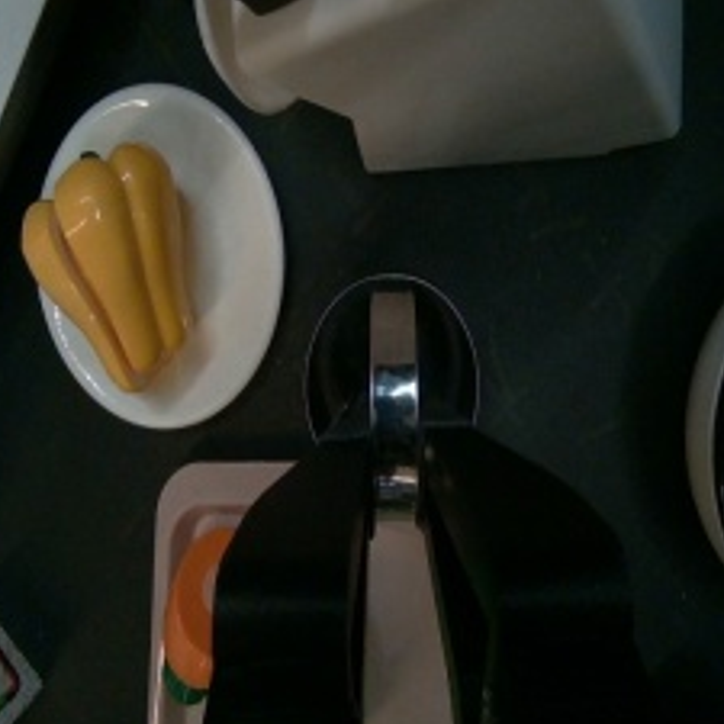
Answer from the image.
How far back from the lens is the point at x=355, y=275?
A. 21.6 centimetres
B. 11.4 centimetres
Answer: A
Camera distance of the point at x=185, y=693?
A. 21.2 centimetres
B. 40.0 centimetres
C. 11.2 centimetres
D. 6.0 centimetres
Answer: A
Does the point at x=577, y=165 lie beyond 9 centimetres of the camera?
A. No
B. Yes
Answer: B
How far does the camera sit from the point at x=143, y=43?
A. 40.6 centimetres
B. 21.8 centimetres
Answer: B
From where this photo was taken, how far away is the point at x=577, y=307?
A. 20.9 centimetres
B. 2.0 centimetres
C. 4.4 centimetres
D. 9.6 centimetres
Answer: A
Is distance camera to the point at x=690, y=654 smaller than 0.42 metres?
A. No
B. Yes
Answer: B
